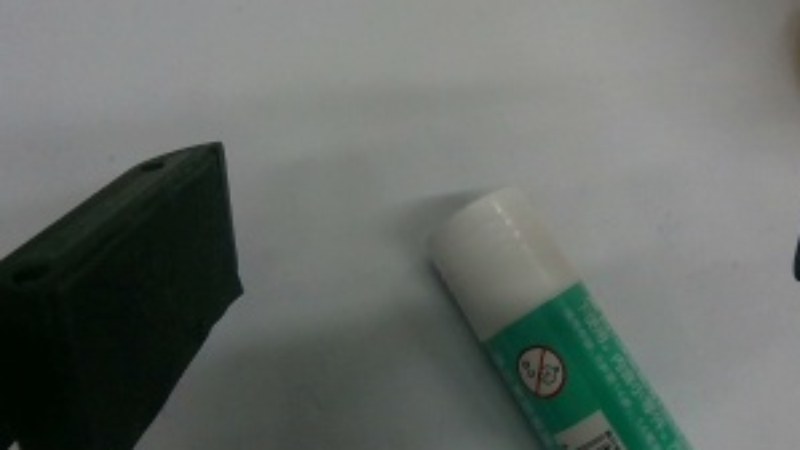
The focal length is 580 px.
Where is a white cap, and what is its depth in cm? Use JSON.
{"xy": [501, 263], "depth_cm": 12.2}
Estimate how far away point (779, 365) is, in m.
0.15
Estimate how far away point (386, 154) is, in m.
0.15
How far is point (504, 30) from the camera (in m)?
0.18
